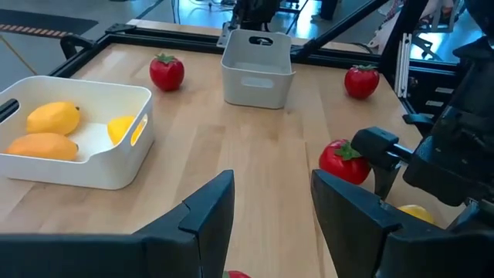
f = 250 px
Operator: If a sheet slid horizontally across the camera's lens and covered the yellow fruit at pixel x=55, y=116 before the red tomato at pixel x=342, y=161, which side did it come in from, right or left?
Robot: left
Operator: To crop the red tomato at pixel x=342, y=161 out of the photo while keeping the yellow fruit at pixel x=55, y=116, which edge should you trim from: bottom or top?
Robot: bottom
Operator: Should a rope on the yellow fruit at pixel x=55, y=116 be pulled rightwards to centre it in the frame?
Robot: yes
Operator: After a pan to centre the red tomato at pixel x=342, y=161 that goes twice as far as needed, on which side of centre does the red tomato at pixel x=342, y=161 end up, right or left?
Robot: left
